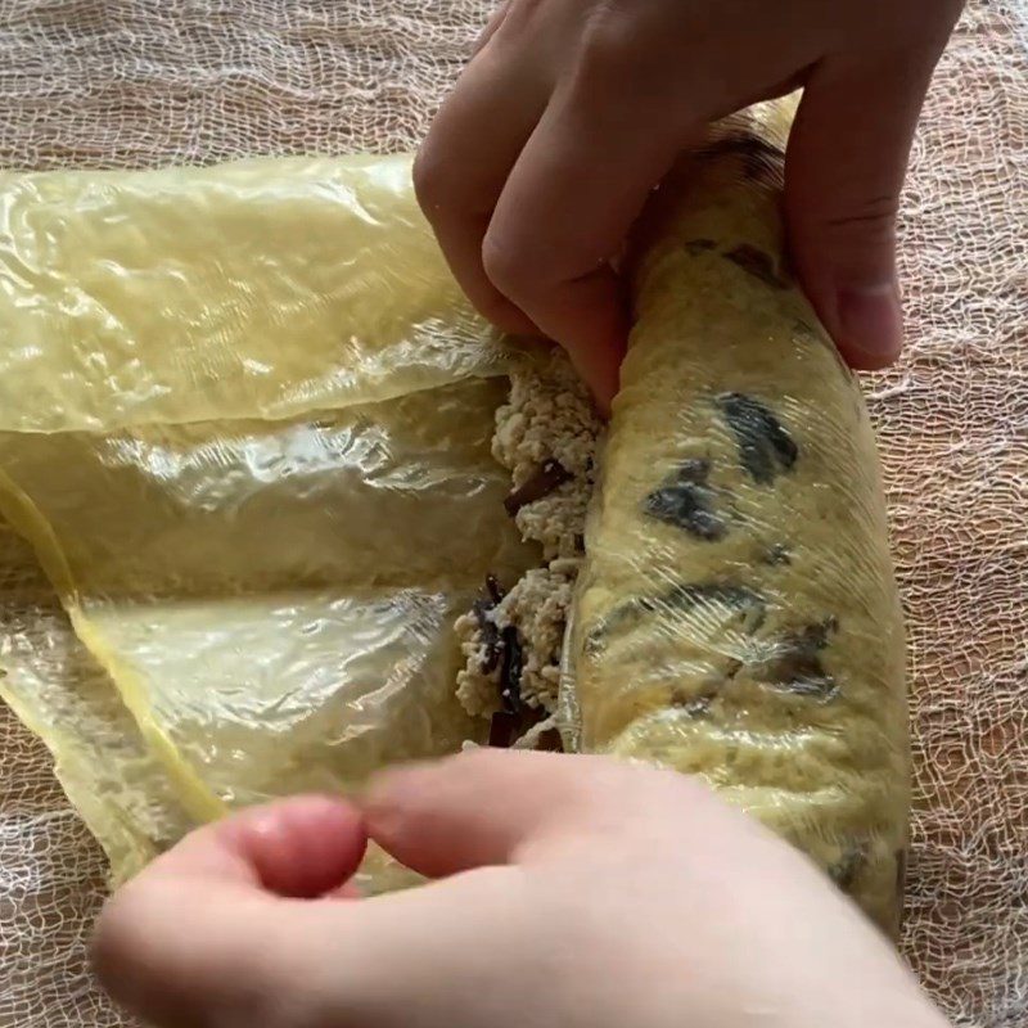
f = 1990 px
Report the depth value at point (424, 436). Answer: 471 mm
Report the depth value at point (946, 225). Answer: 551 mm
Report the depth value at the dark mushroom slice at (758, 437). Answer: 399 mm
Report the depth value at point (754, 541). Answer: 388 mm
